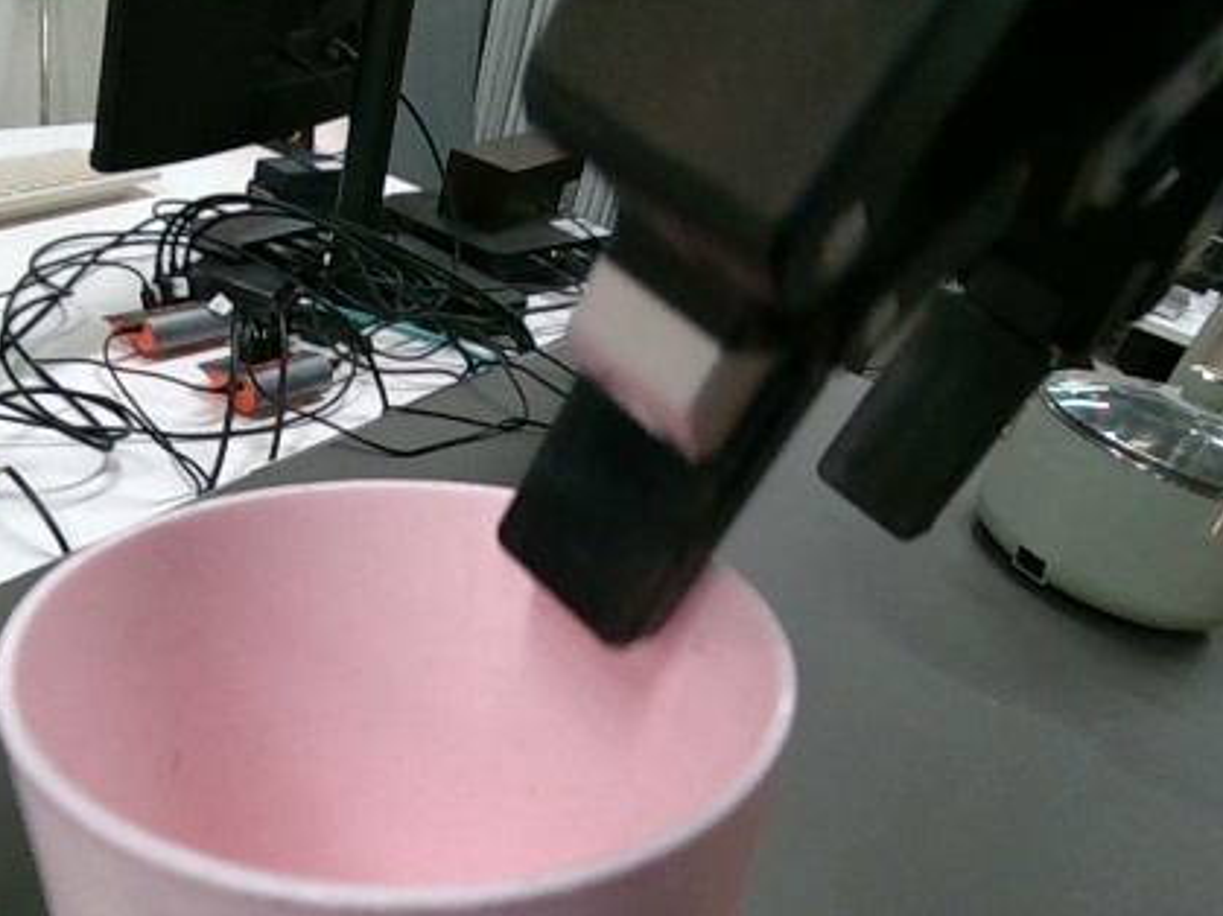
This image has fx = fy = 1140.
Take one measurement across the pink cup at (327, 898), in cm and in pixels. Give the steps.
True size ≈ 5.4 cm
Endpoints: (48, 898), (737, 898)
Size in pixels = 737 - 48 = 689 px
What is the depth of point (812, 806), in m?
0.653
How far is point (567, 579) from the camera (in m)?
0.123
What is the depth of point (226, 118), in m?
0.913
